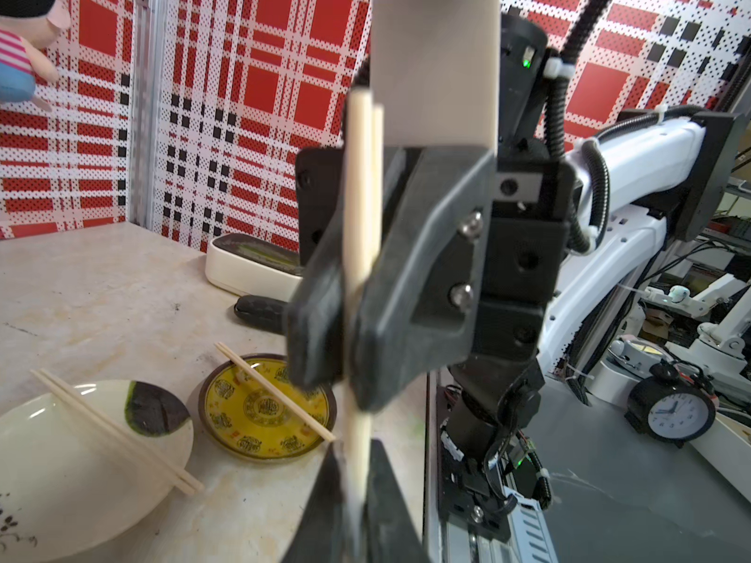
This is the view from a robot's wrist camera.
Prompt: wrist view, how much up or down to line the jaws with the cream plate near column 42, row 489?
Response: Down by 15 centimetres

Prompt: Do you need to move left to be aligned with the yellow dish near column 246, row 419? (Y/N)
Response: Y

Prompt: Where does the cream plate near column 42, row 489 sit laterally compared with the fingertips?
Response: Left by 23 centimetres

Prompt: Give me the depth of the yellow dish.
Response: About 34 centimetres

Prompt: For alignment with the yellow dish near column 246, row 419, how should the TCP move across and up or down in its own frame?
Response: Left by 11 centimetres, down by 19 centimetres

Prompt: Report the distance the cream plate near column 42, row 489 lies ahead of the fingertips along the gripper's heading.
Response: About 8 centimetres

